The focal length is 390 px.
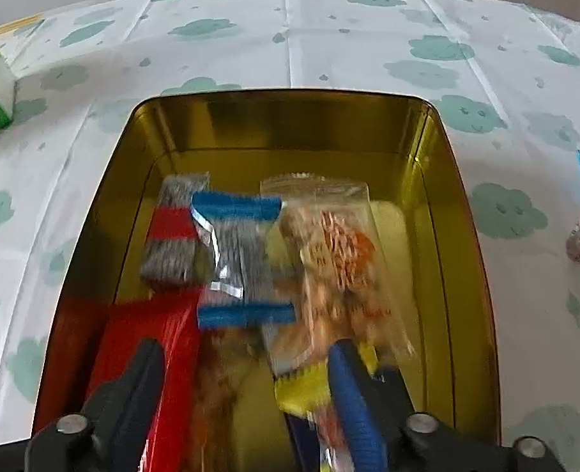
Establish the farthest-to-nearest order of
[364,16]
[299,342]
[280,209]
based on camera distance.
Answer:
1. [364,16]
2. [280,209]
3. [299,342]

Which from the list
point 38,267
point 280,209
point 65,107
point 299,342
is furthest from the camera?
point 65,107

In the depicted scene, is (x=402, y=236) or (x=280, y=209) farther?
(x=402, y=236)

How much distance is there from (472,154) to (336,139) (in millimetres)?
101

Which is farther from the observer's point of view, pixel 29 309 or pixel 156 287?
pixel 29 309

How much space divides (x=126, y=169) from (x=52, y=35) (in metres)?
0.360

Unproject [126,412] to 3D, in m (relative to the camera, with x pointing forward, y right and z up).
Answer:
(0.074, -0.035, -0.038)

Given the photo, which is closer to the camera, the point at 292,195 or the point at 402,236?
the point at 292,195

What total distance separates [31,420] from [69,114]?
0.249m

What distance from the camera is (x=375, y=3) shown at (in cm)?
38.4

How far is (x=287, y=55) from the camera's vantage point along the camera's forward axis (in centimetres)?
31.7

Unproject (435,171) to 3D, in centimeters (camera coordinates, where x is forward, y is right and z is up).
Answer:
(20.9, 8.2, 3.6)

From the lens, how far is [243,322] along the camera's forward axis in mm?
158

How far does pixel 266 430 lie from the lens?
16.3 cm

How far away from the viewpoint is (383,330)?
0.506ft

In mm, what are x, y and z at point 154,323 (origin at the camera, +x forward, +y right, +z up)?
(160, -58, -38)

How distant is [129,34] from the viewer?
0.360 metres

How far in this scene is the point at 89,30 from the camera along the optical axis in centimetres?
38.0

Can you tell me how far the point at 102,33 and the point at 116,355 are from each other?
381mm

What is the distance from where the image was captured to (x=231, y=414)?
6.56 inches

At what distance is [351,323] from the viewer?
0.155 metres

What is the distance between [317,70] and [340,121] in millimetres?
103

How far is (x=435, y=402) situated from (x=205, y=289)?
0.120 meters
